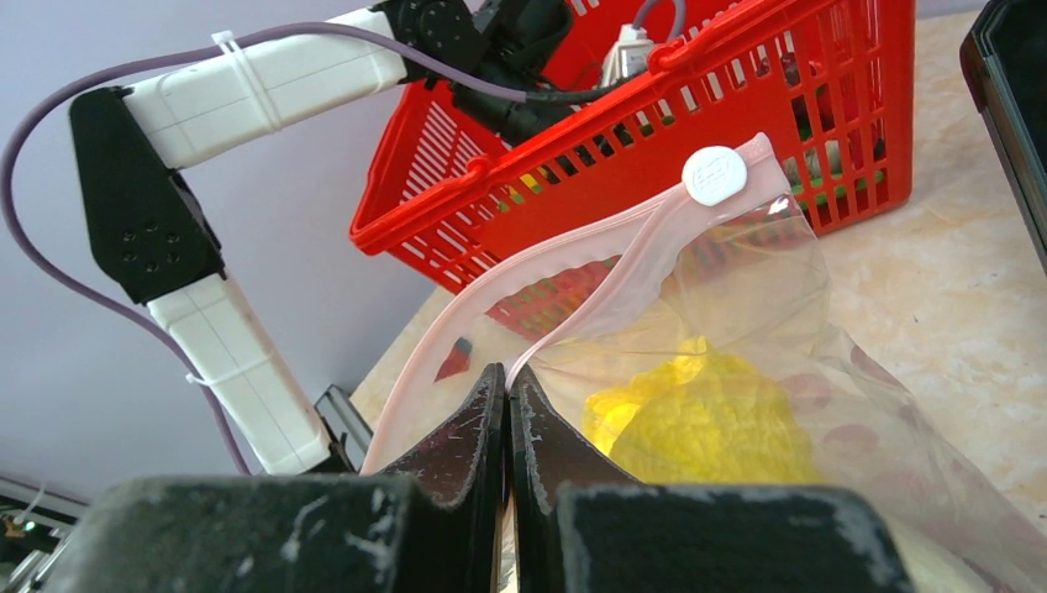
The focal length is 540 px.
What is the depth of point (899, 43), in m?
0.324
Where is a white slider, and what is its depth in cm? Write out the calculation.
Pixel: (714, 177)
Endpoints: (687, 190), (741, 157)
Apparent size = √((741 − 687)² + (190 − 157)²) = 63 px
Real size ≈ 1.6 cm
Distance = focal length × real size / apparent size = 540 × 1.6 / 63 = 13.7 cm
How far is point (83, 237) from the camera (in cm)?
60.8
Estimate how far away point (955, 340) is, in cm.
36.1
